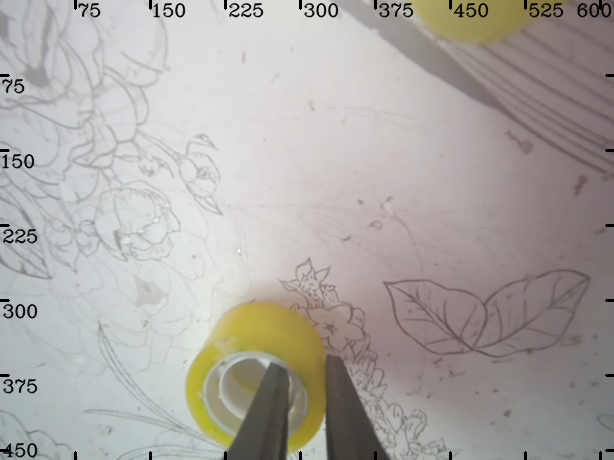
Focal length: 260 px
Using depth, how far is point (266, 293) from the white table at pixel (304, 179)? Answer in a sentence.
The real-world distance between point (266, 293) and the white table at pixel (304, 179) is approximately 4.2 cm.
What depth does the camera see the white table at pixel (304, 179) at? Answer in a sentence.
The distance between the lens and the white table at pixel (304, 179) is 8.5 cm.
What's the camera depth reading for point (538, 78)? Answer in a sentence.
Measured from the camera, point (538, 78) is 7.3 cm away.
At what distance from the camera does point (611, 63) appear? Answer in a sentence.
The distance from the camera to point (611, 63) comes out to 7.0 cm.
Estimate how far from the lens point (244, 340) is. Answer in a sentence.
The estimated depth of point (244, 340) from the camera is 8.3 cm.
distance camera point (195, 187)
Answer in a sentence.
The camera sees point (195, 187) at a depth of 8.9 cm.
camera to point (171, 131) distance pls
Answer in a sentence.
Measured from the camera, point (171, 131) is 8.5 cm away.
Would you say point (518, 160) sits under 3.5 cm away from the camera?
Nope.
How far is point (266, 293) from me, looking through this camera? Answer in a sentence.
Point (266, 293) appears at a camera distance of 9.7 cm.
